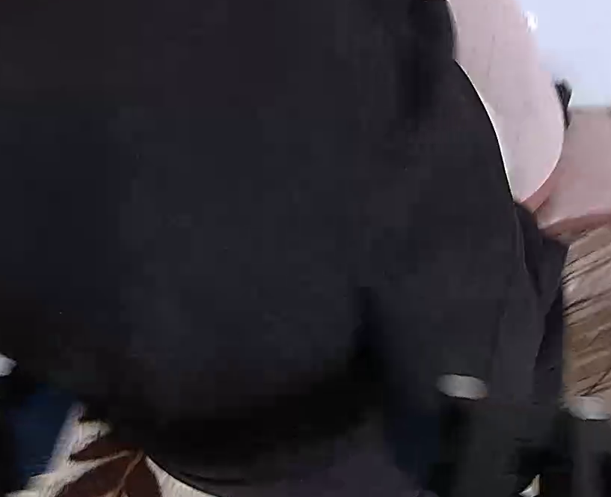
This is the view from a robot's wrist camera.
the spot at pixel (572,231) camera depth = 87.5 cm
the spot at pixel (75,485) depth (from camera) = 11.9 cm
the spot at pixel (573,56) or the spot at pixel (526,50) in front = the spot at pixel (526,50)
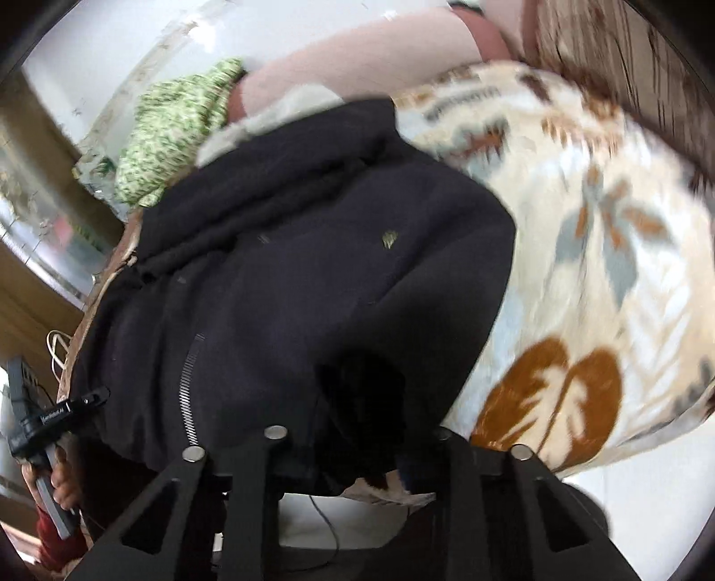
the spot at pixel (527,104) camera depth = 26.6 cm
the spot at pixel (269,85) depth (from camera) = 51.2 cm
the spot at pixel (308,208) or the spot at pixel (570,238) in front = the spot at pixel (570,238)
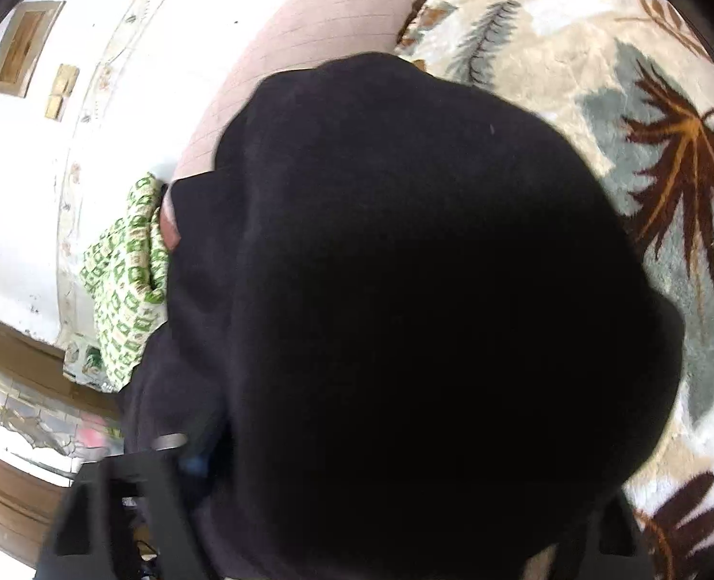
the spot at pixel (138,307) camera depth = 44.2 cm
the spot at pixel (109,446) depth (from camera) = 72.8 cm
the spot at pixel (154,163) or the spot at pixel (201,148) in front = the spot at pixel (201,148)
